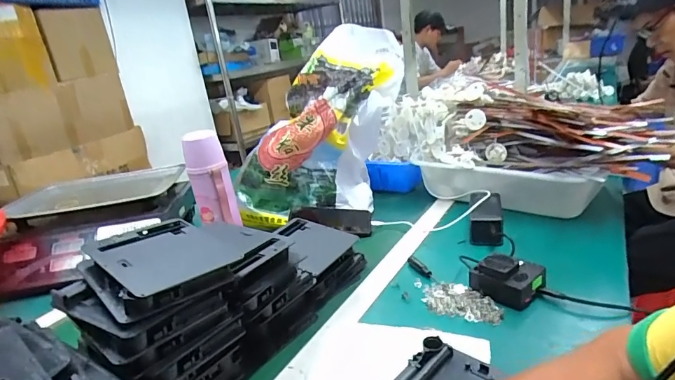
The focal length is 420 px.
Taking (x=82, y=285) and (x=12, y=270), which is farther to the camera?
(x=12, y=270)

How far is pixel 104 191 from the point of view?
0.935 metres

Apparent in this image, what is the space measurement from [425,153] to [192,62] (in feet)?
5.320

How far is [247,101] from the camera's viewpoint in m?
2.448

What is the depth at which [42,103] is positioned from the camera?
1.631 meters

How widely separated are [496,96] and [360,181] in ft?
1.087

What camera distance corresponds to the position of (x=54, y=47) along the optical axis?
1620mm

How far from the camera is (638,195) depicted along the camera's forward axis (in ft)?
4.066

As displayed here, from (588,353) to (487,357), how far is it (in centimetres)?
16.5

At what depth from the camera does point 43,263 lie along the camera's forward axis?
0.755 meters

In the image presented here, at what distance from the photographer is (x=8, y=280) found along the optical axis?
2.438 feet

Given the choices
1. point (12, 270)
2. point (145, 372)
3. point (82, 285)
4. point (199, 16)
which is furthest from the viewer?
point (199, 16)

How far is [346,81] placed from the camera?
89.7cm

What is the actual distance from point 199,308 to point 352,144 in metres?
0.565

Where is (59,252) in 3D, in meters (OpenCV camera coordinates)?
(-0.499, 0.111, 0.762)

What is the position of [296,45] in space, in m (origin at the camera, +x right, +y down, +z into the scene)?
(-0.258, -0.911, 2.676)

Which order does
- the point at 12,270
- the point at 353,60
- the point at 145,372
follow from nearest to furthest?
the point at 145,372, the point at 12,270, the point at 353,60

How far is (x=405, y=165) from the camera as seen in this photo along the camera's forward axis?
966 millimetres

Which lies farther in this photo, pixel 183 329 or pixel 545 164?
pixel 545 164

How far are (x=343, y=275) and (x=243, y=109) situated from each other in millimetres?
1905

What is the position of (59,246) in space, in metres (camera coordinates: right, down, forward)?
(-0.500, 0.102, 0.765)

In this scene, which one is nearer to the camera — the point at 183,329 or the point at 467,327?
the point at 183,329

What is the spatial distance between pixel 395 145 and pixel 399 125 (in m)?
0.052
